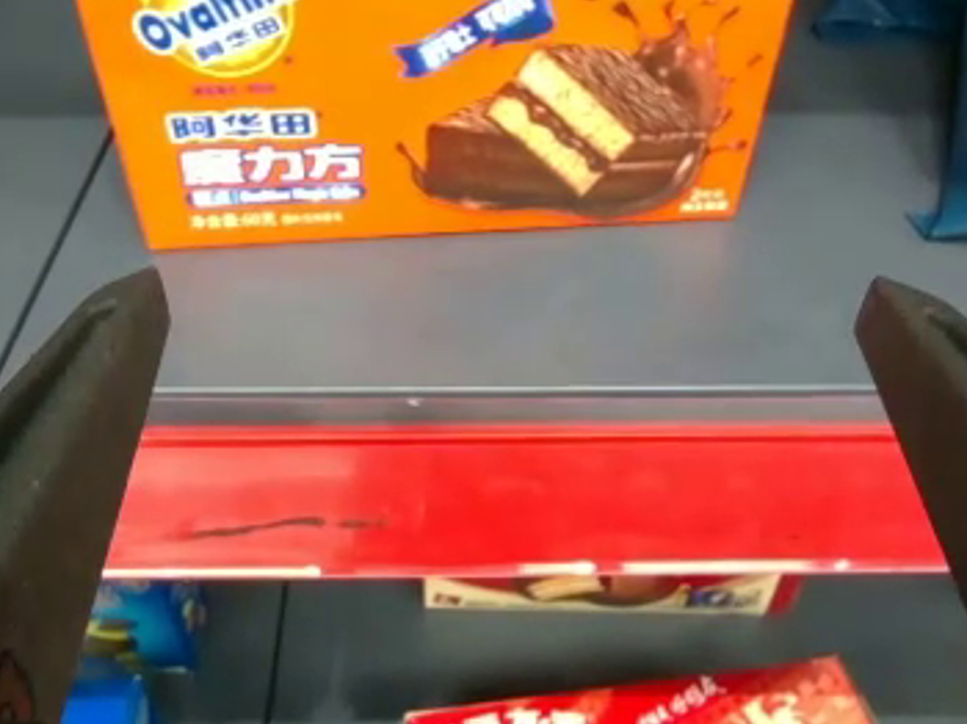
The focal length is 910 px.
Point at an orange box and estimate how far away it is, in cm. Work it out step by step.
Position in the image: (437, 29)
Opposite edges: (89, 41), (780, 41)
Apparent size = 780 − 89 = 691 px
Actual size ≈ 18.6 cm
Distance from the camera = focal length × actual size / apparent size = 910 × 18.6 / 691 = 24.5 cm
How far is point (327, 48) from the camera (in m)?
0.232
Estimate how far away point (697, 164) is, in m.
0.281
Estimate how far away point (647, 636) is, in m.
0.635
